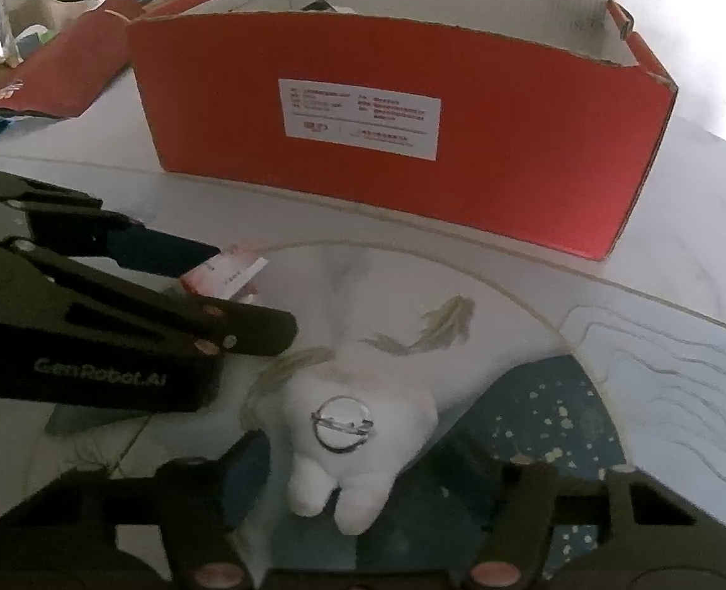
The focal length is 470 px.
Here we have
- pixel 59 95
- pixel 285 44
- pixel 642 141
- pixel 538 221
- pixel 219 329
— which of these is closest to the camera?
pixel 219 329

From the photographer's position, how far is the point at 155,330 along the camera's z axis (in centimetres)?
10.8

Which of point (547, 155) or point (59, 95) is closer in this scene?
point (547, 155)

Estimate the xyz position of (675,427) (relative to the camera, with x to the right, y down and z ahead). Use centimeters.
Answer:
(13.3, 5.3, 16.1)

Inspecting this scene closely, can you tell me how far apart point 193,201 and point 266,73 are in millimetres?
92

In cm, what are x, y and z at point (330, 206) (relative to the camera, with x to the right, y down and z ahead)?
(-1.7, -4.8, 25.2)

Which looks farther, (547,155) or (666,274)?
(666,274)

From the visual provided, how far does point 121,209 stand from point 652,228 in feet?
1.065

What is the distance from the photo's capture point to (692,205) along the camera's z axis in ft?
0.876

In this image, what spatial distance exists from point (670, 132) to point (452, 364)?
13.33 inches

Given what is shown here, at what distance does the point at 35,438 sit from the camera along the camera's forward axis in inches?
6.21

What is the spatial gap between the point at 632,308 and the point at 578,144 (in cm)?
8.5

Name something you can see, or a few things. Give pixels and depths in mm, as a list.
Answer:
- round metal badge (340, 423): 130 mm
- red lid (54, 70): 378 mm

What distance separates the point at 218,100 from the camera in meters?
0.225

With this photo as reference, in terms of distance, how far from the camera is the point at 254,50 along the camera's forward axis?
0.641 feet

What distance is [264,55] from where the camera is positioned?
19.7cm

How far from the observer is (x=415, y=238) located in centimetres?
23.4

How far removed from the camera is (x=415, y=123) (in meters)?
0.202
